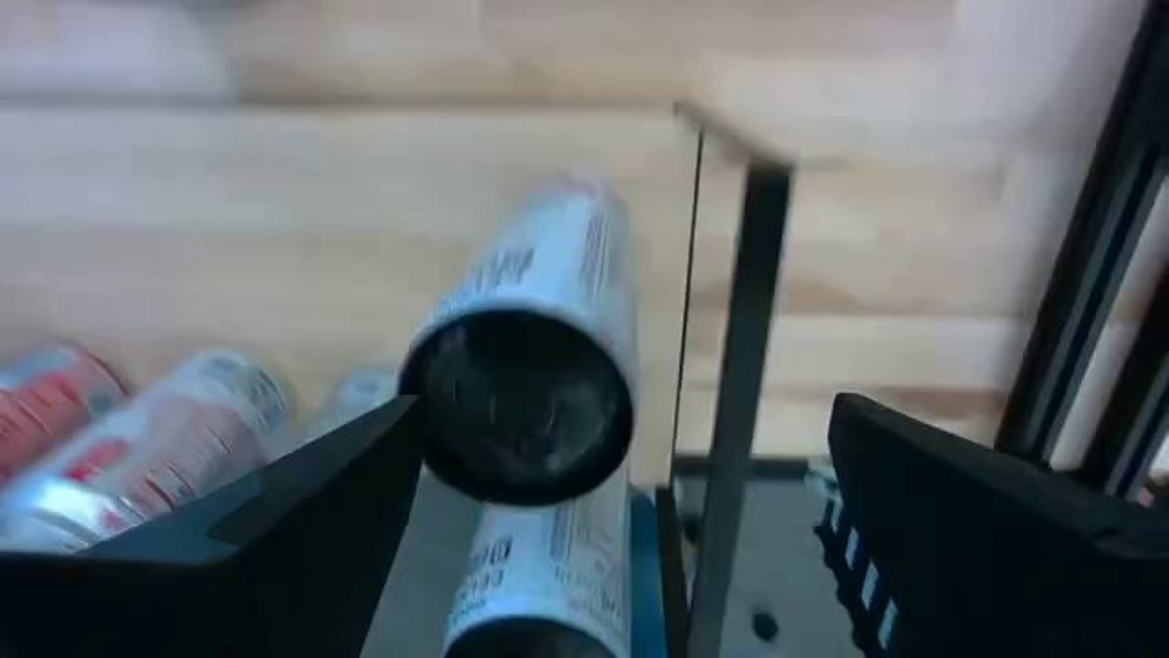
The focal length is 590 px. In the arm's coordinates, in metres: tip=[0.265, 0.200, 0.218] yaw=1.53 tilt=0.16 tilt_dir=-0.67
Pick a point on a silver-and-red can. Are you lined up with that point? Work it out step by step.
Silver-and-red can: at (172, 446)
Spot straight below the gripper: (639, 182)
Error right in the image ≈ -0.192 m
Error up in the image ≈ -0.093 m
Image right, in the arm's axes = (cos(yaw), sin(yaw)) = (cos(1.53), sin(1.53)) = (0.041, 0.999)
Image up, in the arm's axes = (-sin(yaw), cos(yaw)) = (-0.999, 0.041)
Move = error right · image right + error up · image up = -0.192 · (0.041, 0.999) + (-0.093) · (-0.999, 0.041) = (0.085, -0.196) m
New position = tip + move = (0.265, 0.200) + (0.085, -0.196) = (0.350, 0.004) m
Length of the move = √(0.085² + (-0.196)²) = 0.214 m
Lined up (within 0.02 m)? 0.214 ≥ 0.02, so no
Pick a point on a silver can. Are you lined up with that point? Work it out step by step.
Silver can: at (521, 359)
Spot straight below the gripper: (639, 182)
Error right in the image ≈ -0.030 m
Error up in the image ≈ -0.010 m
Image right, in the arm's axes = (cos(yaw), sin(yaw)) = (cos(1.53), sin(1.53)) = (0.041, 0.999)
Image up, in the arm's axes = (-sin(yaw), cos(yaw)) = (-0.999, 0.041)
Move = error right · image right + error up · image up = -0.030 · (0.041, 0.999) + (-0.010) · (-0.999, 0.041) = (0.009, -0.030) m
New position = tip + move = (0.265, 0.200) + (0.009, -0.030) = (0.274, 0.170) m
Length of the move = √(0.009² + (-0.030)²) = 0.031 m
Lined up (within 0.02 m)? 0.031 ≥ 0.02, so no
